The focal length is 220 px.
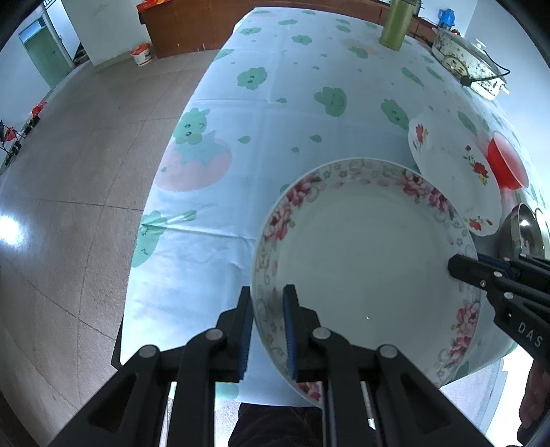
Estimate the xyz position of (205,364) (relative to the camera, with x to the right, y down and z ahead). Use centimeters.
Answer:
(-2.2, 4.5, 5.7)

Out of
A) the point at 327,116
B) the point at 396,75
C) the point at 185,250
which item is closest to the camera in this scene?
the point at 185,250

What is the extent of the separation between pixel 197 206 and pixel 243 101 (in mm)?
156

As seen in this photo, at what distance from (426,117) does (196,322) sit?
0.356m

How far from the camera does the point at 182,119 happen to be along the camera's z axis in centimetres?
24.1

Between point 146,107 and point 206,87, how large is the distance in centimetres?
171.8

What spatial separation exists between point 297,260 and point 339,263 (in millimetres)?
30

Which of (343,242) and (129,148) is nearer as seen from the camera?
(343,242)

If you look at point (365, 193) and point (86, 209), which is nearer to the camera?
point (365, 193)

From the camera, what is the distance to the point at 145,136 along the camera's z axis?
51.41 inches

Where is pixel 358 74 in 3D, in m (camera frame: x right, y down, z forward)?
(0.142, -0.255, 0.288)

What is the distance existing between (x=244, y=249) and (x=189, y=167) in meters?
0.108

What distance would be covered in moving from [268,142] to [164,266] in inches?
6.41

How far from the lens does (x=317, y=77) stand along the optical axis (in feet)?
0.903

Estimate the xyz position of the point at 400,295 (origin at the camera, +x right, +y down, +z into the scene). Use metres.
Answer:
(0.094, 0.052, 0.136)

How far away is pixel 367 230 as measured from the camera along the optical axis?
6.00 inches

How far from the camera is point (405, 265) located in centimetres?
14.4

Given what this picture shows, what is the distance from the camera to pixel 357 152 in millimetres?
221

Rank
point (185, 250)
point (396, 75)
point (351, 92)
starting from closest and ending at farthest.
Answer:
1. point (185, 250)
2. point (351, 92)
3. point (396, 75)

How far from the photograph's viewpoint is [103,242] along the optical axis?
3.367 ft

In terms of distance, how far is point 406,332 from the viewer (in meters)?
0.125

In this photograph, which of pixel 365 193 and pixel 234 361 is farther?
pixel 365 193

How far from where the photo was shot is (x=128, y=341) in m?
0.149
